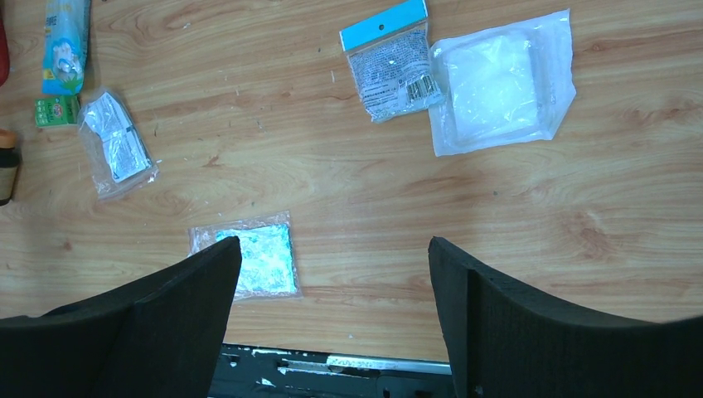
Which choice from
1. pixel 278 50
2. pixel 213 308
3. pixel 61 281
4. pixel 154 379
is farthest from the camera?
pixel 61 281

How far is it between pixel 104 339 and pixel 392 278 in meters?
0.282

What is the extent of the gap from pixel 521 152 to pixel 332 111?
0.554ft

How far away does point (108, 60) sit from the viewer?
1.371 feet

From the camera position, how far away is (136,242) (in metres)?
0.428

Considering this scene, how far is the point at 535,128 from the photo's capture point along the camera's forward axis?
10.71 inches

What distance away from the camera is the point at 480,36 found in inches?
11.08

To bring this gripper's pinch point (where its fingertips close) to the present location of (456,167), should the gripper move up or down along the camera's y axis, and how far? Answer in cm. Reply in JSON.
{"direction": "up", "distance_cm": 4.5}

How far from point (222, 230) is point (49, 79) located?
306 mm

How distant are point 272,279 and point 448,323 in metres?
0.273

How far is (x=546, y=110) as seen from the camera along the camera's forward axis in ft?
0.867

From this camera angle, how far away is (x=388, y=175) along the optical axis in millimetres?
324

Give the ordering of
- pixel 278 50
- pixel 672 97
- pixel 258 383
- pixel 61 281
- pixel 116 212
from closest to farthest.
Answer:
pixel 672 97 < pixel 278 50 < pixel 258 383 < pixel 116 212 < pixel 61 281

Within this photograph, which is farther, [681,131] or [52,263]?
[52,263]

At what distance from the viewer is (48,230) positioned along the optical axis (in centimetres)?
47.7

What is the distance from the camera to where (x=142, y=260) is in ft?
1.402

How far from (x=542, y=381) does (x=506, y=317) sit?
15 mm

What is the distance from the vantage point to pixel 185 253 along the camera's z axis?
0.406 m

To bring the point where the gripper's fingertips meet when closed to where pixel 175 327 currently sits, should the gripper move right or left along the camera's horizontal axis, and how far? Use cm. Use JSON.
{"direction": "left", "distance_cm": 3.9}

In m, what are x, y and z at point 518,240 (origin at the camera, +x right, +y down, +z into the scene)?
(0.141, 0.036, 0.294)

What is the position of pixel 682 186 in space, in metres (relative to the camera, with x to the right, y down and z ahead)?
(0.242, -0.008, 0.256)

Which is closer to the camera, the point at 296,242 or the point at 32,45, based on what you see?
the point at 296,242

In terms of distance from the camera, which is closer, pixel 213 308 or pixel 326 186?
pixel 213 308

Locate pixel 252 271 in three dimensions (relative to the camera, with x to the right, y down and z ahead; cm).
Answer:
(-10.0, 7.8, 37.1)

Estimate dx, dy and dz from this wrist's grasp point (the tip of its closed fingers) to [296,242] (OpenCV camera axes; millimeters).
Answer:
(-46, 26, 210)

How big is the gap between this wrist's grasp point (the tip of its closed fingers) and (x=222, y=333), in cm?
5.4

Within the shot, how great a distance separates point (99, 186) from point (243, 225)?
19.8 cm
